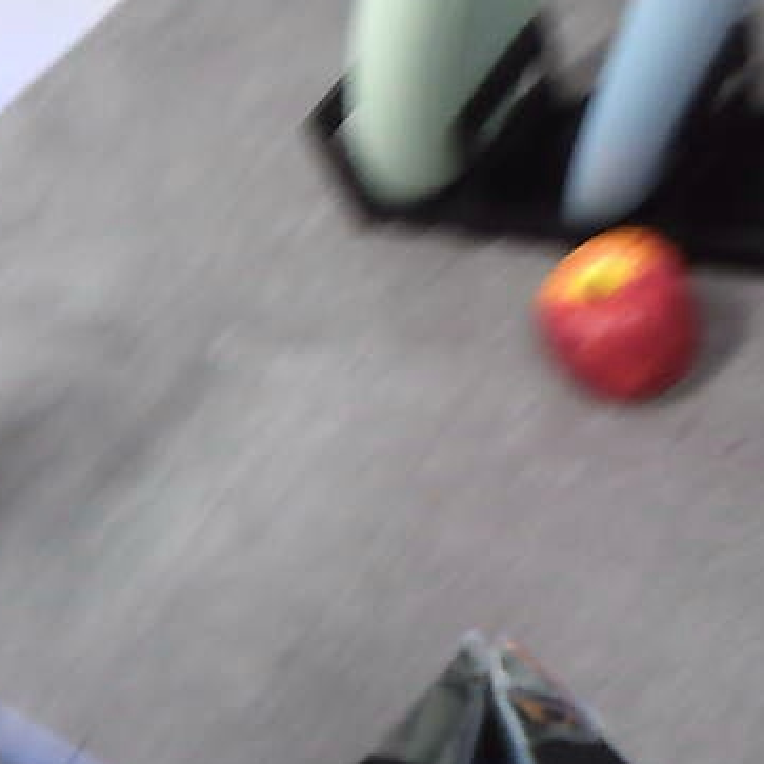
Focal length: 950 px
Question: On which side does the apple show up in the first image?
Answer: Right

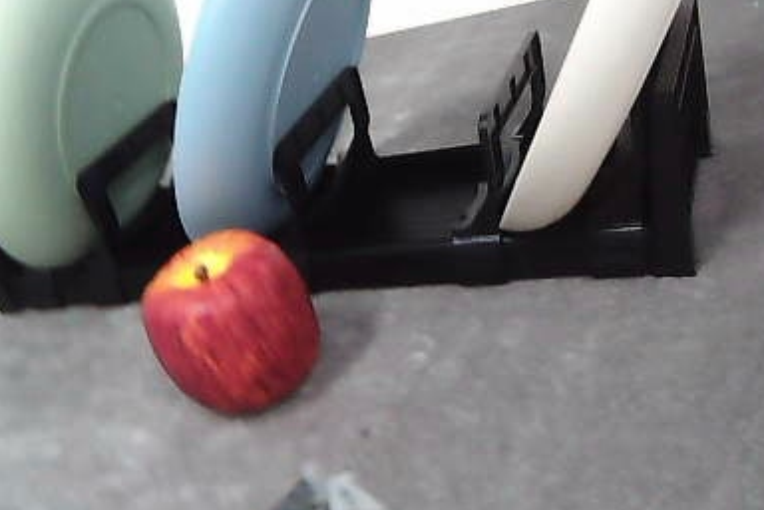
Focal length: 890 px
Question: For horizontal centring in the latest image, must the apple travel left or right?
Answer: Right

